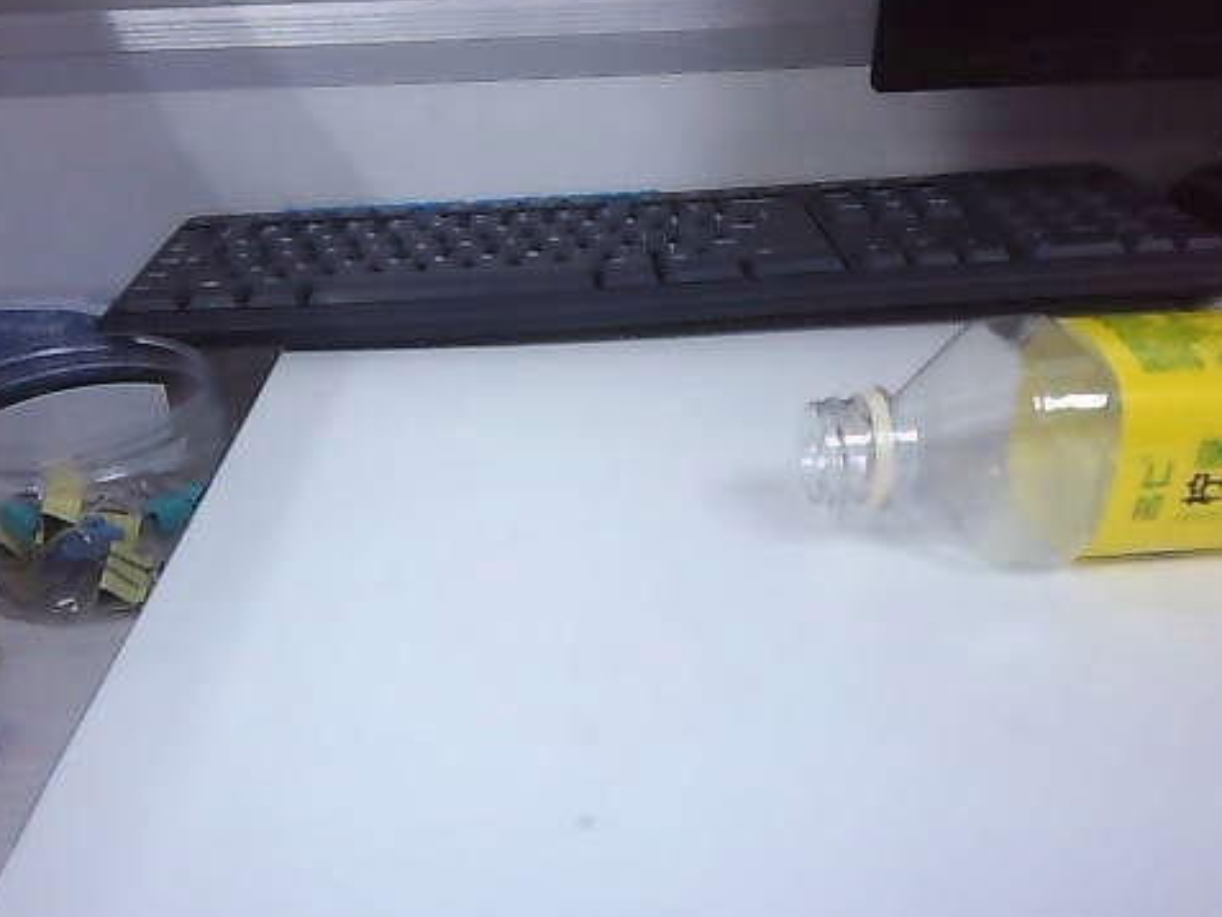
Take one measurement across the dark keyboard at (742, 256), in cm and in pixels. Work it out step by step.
Physical size: about 43.3 cm
Endpoints: (124, 292), (1211, 229)
Size in pixels = sqrt((1211 - 124)^2 + (292 - 229)^2) = 1089 px
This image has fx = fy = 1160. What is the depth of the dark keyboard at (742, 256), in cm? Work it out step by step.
Distance = focal length * physical size / size in pixels = 1160 * 43.3 / 1089 = 46.1 cm
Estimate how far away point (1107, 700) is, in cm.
27.1
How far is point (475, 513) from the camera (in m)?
0.355
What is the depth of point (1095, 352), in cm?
29.5
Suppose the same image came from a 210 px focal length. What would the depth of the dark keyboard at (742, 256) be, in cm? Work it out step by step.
Distance = focal length * physical size / size in pixels = 210 * 43.3 / 1089 = 8.3 cm
